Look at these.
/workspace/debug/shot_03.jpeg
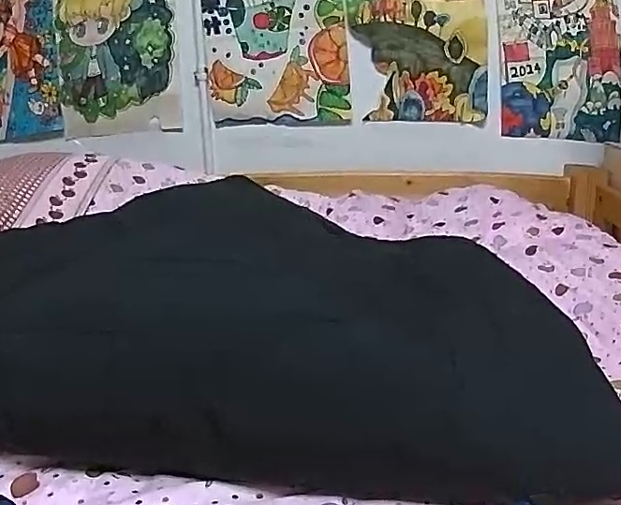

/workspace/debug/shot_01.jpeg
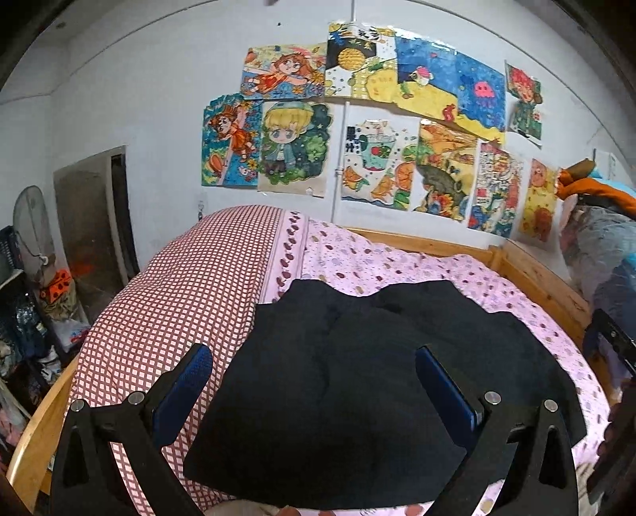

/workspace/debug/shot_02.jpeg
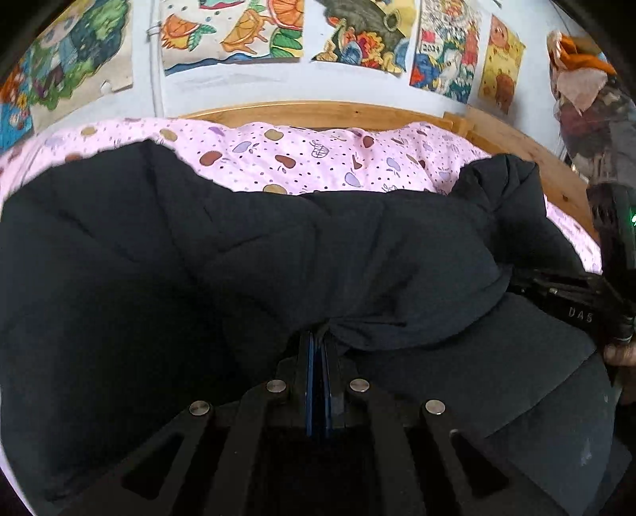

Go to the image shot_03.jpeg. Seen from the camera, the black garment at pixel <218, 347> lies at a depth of 263 mm.
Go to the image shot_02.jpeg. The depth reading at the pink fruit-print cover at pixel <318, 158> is 212 mm.
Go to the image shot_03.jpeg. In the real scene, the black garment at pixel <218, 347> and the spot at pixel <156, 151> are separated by 902 mm, point to point.
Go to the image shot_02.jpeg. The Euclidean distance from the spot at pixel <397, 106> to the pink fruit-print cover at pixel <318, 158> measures 445 mm.
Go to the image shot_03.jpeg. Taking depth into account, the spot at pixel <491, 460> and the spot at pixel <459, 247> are 256 mm apart.
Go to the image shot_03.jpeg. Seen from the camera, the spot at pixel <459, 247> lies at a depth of 475 mm.
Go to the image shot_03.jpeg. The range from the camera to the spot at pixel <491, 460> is 241 mm.
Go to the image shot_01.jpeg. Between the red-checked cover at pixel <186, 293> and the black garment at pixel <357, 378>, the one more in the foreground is the black garment.
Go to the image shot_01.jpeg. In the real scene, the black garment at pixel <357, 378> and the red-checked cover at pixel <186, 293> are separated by 260 mm, point to point.
